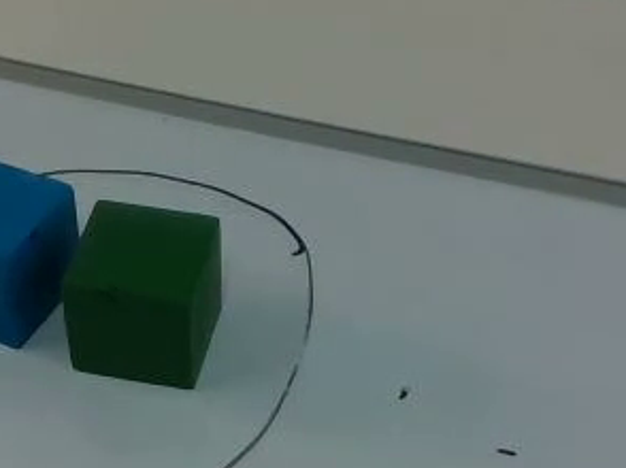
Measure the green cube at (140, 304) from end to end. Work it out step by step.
Real span ≈ 6.7 cm
Opposite edges: (129, 378), (155, 206)
Span in the image = √((155 − 129)² + (378 − 206)²) = 174 px
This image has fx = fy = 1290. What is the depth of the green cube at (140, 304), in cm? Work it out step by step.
Depth = focal length × real span / span in the image = 1290 × 6.7 / 174 = 49.7 cm
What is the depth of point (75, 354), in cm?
50.0
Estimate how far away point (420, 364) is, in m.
0.506
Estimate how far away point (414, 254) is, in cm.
54.9
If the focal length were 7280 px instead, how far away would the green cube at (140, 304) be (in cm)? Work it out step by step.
Depth = focal length × real span / span in the image = 7280 × 6.7 / 174 = 280.3 cm
